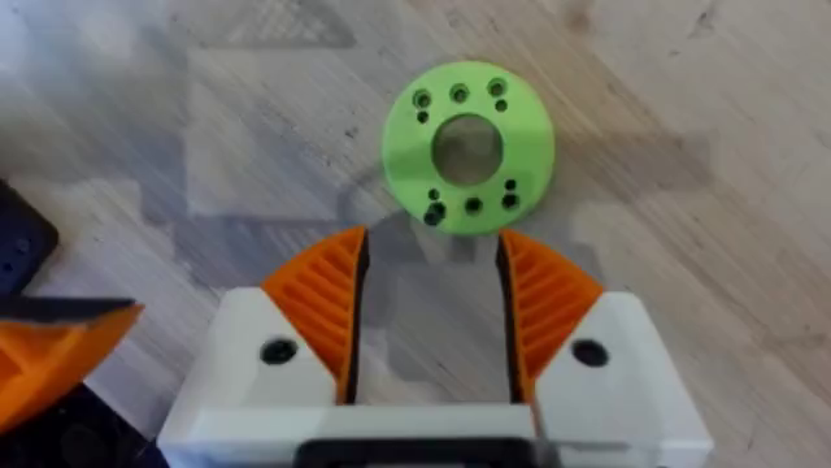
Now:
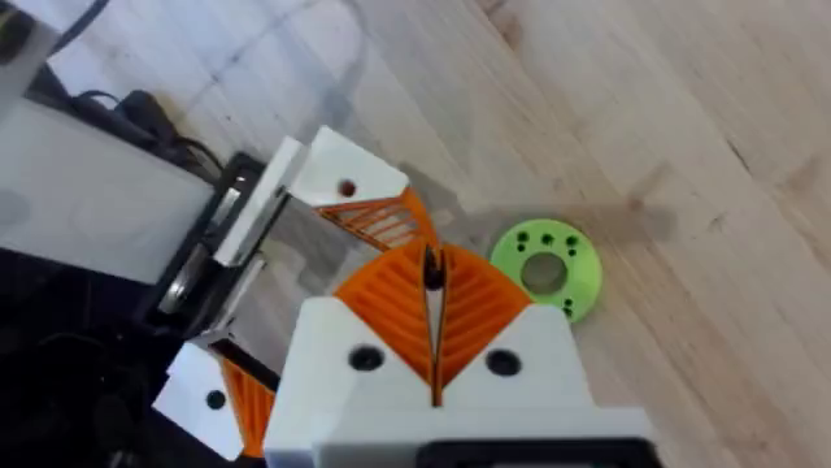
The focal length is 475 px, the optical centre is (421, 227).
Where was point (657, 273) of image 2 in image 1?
[629, 120]
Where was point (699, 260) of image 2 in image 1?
[687, 87]
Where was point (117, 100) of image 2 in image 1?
out of view
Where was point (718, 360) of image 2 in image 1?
[739, 231]
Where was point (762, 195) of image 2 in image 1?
out of view
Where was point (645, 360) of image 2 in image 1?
[635, 254]
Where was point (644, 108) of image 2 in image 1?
out of view
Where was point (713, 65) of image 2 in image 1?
out of view
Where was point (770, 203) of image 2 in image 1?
out of view
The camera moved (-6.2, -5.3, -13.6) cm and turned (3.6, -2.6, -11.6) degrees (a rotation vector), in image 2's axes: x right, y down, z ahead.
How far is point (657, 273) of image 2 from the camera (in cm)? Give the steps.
In image 1: (629, 120)
Lens distortion: small
Corrected for the turn = (629, 120) rotated by (-3.6, 2.6, 11.6) degrees = (668, 195)
Shift in y = 195 − 273 = -78 px
Pixels from centre = 195 − 227 = -32 px
Depth = (focal length × move down − pixels from centre × move ahead) / shift = (475 × (-5.3) − (-32) × (-13.6)) / (-78) = (-2517.5 − 435.2) / (-78) = -2952.7 / (-78) = 37.9 cm
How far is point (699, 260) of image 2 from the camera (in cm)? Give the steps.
In image 1: (687, 87)
Lens distortion: small
Corrected for the turn = (687, 87) rotated by (-3.6, 2.6, 11.6) degrees = (733, 174)
Shift in y = 174 − 260 = -86 px
Pixels from centre = 174 − 227 = -53 px
Depth = (focal length × move down − pixels from centre × move ahead) / shift = (475 × (-5.3) − (-53) × (-13.6)) / (-86) = (-2517.5 − 720.8) / (-86) = -3238.3 / (-86) = 37.7 cm
